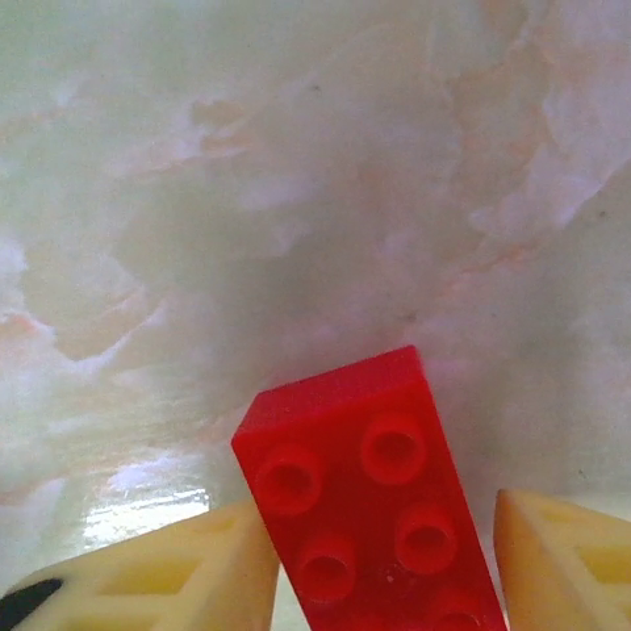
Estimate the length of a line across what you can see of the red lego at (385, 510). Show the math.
True span ≈ 3.0 cm
Endpoints: (274, 546), (460, 486)
Span in pixels = √((460 − 274)² + (546 − 486)²) = 195 px
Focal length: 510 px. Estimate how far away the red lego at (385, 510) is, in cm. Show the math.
Distance from the camera = focal length × true span / span in pixels = 510 × 3.0 / 195 = 7.8 cm
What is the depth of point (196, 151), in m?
0.086
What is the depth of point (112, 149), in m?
0.086
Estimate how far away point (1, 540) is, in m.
0.103
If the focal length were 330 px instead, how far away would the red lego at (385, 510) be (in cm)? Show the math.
Distance from the camera = focal length × true span / span in pixels = 330 × 3.0 / 195 = 5.1 cm
